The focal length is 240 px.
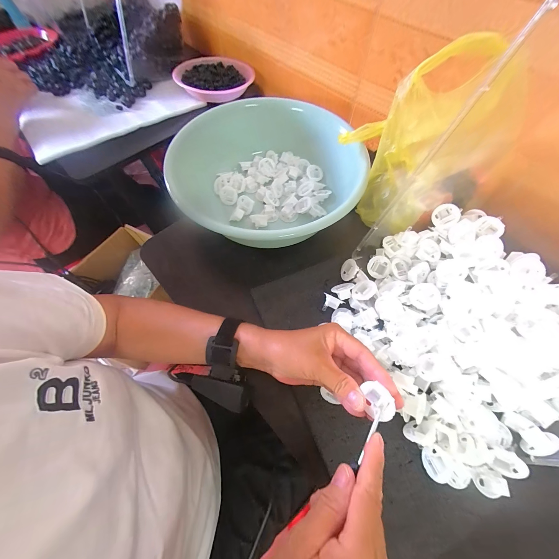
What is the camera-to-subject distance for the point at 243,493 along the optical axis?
0.366 meters

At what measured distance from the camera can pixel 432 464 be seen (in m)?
0.257

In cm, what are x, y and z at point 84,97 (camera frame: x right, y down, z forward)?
(-47.1, -44.1, 57.5)

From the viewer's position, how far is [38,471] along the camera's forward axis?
167mm

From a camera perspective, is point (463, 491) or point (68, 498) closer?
point (68, 498)

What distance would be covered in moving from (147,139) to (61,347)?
48.2 cm

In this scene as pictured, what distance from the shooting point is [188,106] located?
0.575 meters

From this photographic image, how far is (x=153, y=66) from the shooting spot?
58.6cm

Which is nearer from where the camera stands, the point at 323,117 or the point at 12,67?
the point at 323,117

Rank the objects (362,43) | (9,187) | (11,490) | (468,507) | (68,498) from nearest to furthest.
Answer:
(11,490)
(68,498)
(468,507)
(362,43)
(9,187)

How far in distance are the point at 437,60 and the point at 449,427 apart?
0.376 metres

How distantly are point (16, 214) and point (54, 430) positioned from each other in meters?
0.625

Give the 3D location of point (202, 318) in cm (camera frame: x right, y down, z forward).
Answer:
(-9.4, 4.8, 29.1)

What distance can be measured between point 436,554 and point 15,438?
1.226 feet

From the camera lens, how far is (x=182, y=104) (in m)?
0.572

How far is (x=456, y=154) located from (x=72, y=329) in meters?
0.469

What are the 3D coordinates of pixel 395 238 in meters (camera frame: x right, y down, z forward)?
(0.171, -0.061, 0.350)

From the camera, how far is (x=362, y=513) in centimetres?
15.9

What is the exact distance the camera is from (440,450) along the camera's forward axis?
259 mm

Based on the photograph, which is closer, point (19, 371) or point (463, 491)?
point (19, 371)

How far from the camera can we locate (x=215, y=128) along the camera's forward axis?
442mm

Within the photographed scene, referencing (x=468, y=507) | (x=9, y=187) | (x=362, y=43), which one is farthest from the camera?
(x=9, y=187)

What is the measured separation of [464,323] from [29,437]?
1.398 ft
